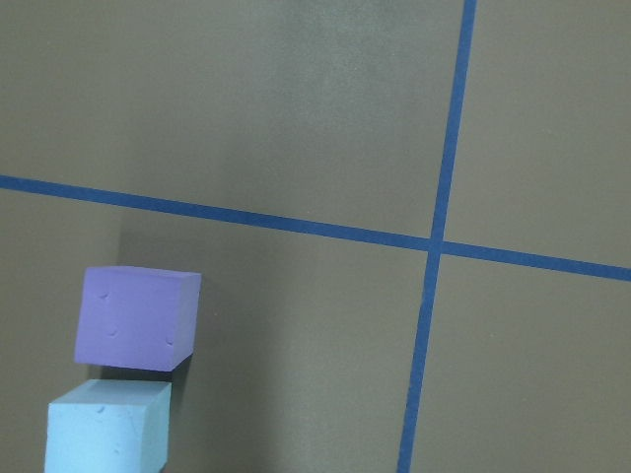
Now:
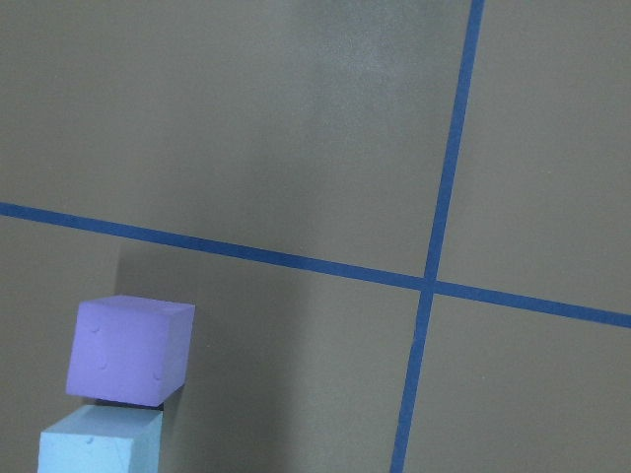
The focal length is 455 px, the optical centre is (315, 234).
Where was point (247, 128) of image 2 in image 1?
[249, 93]
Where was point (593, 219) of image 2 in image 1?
[593, 176]
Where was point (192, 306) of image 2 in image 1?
[199, 275]
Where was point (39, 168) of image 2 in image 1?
[33, 137]
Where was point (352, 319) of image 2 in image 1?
[360, 282]
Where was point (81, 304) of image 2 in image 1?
[87, 270]
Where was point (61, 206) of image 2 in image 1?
[58, 176]
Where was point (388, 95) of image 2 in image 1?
[390, 57]
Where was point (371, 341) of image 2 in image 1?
[380, 303]
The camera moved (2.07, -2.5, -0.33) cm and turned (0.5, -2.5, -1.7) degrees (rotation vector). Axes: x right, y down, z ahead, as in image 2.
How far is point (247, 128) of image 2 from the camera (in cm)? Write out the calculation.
Same point in image 1: (249, 93)
Lens distortion: small
Without the rotation = (249, 93) rotated by (-0.5, 2.5, 1.7) degrees = (273, 96)
Shift in y = 96 - 128 = -32 px
Pixels from centre = 96 - 234 = -138 px
Depth = (focal length * move down - pixels from centre * move ahead) / shift = (455 * (-2.5) - (-138) * (-0.33)) / (-32) = (-1137.5 - 45.54) / (-32) = -1183.04 / (-32) = 37.0 cm
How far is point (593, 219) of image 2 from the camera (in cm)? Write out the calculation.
Same point in image 1: (593, 176)
Lens distortion: small
Without the rotation = (593, 176) rotated by (-0.5, 2.5, 1.7) degrees = (622, 187)
Shift in y = 187 - 219 = -32 px
Pixels from centre = 187 - 234 = -47 px
Depth = (focal length * move down - pixels from centre * move ahead) / shift = (455 * (-2.5) - (-47) * (-0.33)) / (-32) = (-1137.5 - 15.51) / (-32) = -1153.01 / (-32) = 36.0 cm
